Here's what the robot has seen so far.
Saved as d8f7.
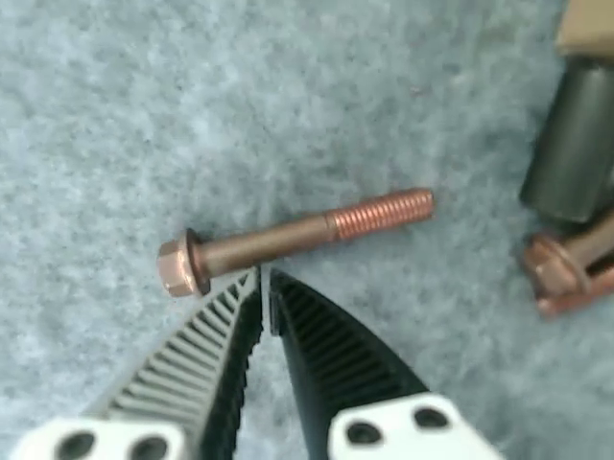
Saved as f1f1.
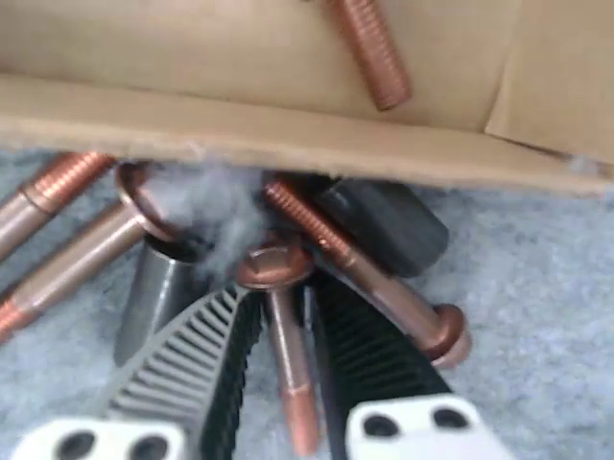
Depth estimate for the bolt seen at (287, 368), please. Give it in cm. 11.3
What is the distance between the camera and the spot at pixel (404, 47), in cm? 10.0
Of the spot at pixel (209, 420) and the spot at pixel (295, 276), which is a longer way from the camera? spot at pixel (295, 276)
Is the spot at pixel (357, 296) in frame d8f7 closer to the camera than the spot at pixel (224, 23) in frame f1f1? No.
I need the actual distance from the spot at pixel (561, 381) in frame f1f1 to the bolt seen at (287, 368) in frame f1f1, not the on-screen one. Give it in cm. 9.1
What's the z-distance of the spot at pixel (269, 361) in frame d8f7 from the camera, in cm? 14.1
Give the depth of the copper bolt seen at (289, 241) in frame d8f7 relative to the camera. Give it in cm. 12.0
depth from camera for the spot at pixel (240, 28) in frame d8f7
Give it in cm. 10.9
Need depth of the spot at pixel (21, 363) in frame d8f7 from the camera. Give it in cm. 14.0
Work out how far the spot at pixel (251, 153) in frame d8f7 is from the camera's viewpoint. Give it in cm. 11.9
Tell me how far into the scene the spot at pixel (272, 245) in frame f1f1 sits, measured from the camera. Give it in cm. 10.6
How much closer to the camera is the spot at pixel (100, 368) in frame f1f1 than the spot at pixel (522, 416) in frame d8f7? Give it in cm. 2.9
